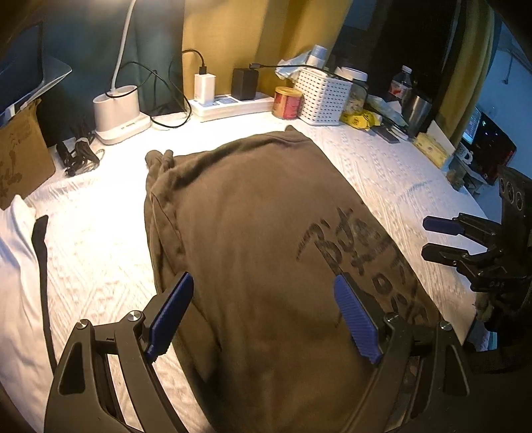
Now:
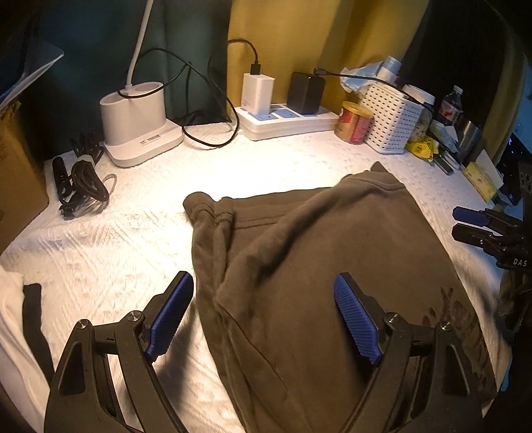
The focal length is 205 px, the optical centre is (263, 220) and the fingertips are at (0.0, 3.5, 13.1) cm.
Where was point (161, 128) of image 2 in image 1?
[136, 118]
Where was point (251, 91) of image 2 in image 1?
[199, 87]
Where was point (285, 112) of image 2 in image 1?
[228, 99]
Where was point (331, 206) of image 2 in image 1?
[233, 150]
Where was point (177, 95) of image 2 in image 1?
[147, 95]
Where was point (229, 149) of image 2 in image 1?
[182, 129]
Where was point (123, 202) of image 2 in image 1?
[109, 164]
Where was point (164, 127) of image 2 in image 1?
[138, 117]
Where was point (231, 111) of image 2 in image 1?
[186, 103]
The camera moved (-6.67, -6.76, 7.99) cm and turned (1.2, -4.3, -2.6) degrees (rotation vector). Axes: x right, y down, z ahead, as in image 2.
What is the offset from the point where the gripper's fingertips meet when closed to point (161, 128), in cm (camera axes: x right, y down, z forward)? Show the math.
In image 1: (136, 118)
Lens distortion: too large to triangulate
Depth by eye ≈ 23.0 cm
Right of the camera ≈ -13.8 cm
Down from the camera ≈ -12.3 cm
Offset = (right, down, depth) - fingertips = (-13.8, -12.3, 23.0) - (0.0, 3.5, 13.1) = (-13.8, -15.8, 9.9) cm
Between the fingers? no
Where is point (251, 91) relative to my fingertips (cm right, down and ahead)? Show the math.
In image 1: (199, 87)
Lens distortion: too large to triangulate
Depth by eye ≈ 23.7 cm
Right of the camera ≈ -1.6 cm
Down from the camera ≈ -17.4 cm
Offset = (right, down, depth) - fingertips = (-1.6, -17.4, 23.7) - (0.0, 3.5, 13.1) = (-1.6, -20.9, 10.6) cm
Between the fingers? no
